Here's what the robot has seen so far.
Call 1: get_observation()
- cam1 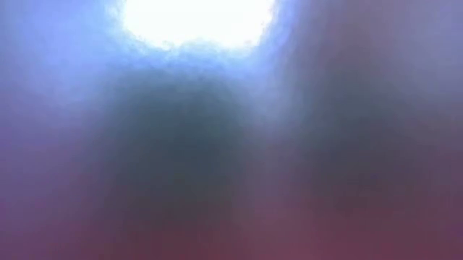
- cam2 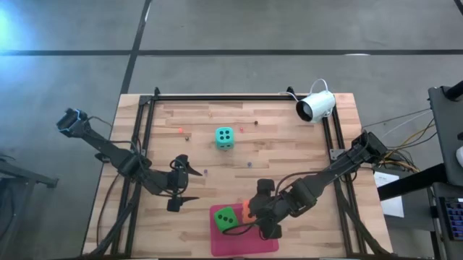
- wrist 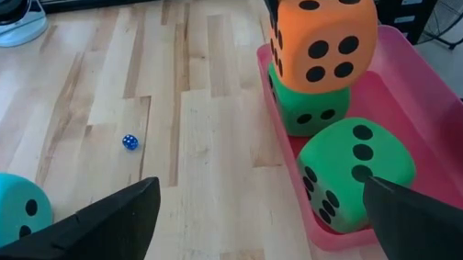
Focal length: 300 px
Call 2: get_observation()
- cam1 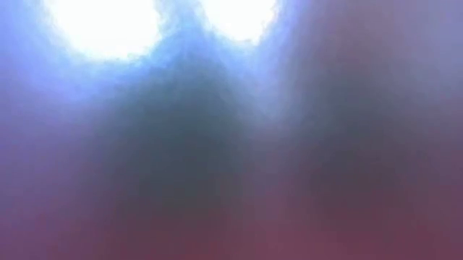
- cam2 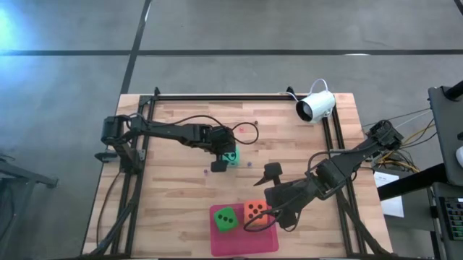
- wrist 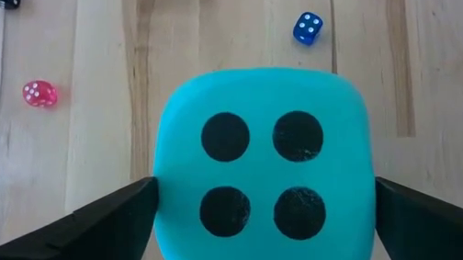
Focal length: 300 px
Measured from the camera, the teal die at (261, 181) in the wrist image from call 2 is 0.098m away.
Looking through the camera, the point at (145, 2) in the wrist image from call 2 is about 0.205m away.
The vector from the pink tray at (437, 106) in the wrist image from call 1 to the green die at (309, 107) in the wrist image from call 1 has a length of 0.146m.
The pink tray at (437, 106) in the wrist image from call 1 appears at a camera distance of 0.325m.
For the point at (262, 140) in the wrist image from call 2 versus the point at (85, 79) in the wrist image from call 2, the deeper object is the point at (85, 79) in the wrist image from call 2.
